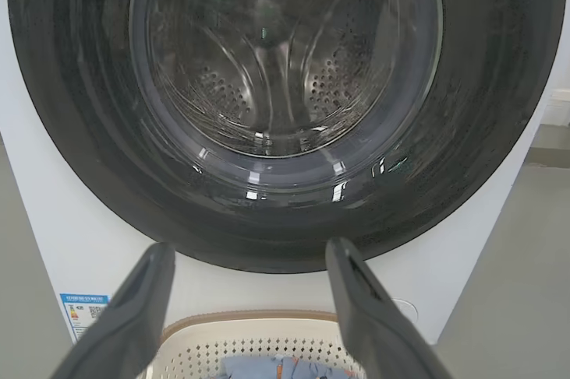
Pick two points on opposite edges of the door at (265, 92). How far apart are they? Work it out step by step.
Actual size ~ 47.1 cm
Opposite edges: (30, 92), (542, 92)
Size in pixels = 542 - 30 = 512 px
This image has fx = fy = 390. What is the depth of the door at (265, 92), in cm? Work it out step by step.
Distance from the camera = focal length * actual size / size in pixels = 390 * 47.1 / 512 = 35.9 cm
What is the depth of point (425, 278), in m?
0.535
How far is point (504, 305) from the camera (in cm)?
72.6
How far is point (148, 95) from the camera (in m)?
0.393
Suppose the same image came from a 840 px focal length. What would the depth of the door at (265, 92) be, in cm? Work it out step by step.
Distance from the camera = focal length * actual size / size in pixels = 840 * 47.1 / 512 = 77.3 cm
